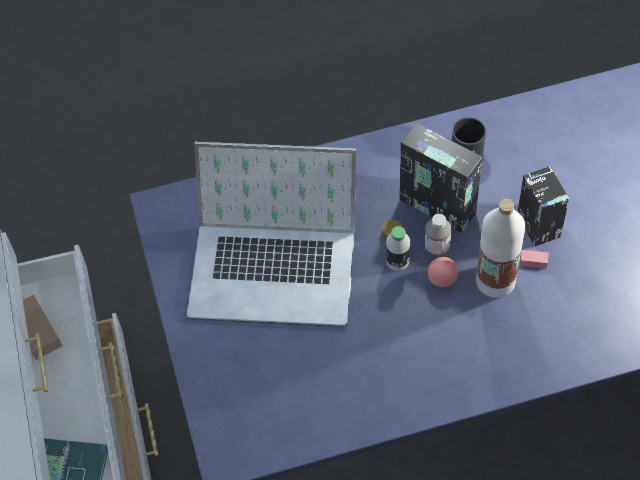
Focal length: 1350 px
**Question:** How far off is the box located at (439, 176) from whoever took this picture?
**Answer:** 2.96 meters

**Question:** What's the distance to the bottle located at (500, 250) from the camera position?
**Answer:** 2.83 meters

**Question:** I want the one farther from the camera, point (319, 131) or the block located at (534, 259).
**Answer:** point (319, 131)

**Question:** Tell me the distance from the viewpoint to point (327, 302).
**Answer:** 3.00 meters

